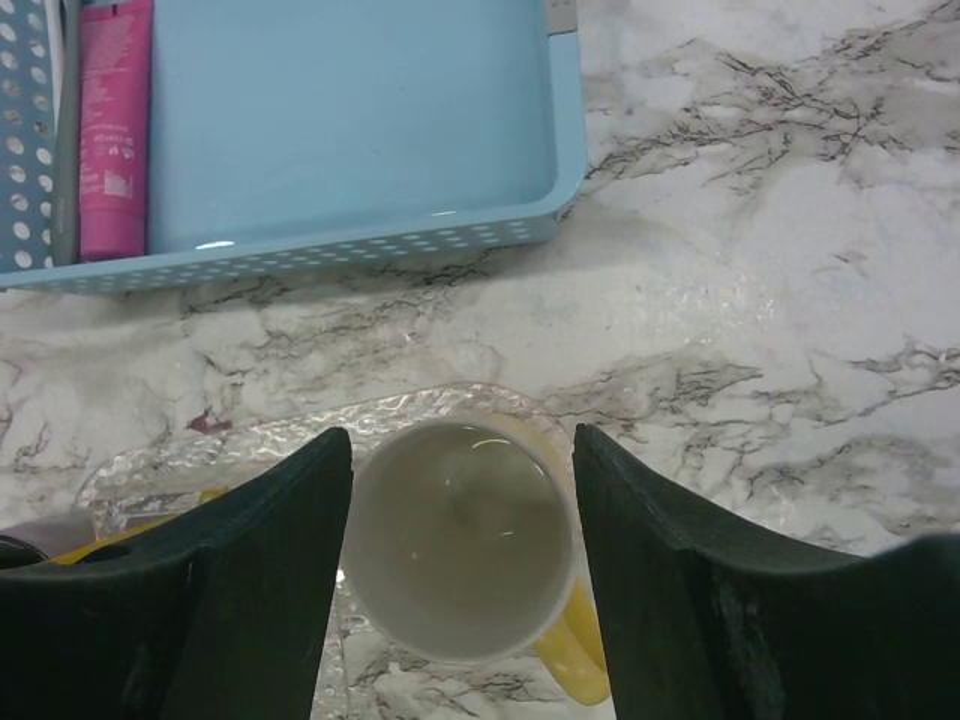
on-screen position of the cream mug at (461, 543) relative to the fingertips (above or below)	below
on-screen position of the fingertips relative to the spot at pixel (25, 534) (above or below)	above
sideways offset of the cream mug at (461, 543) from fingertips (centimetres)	0.5 to the left
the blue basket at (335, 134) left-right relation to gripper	left
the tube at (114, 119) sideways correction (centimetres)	18.8 to the left
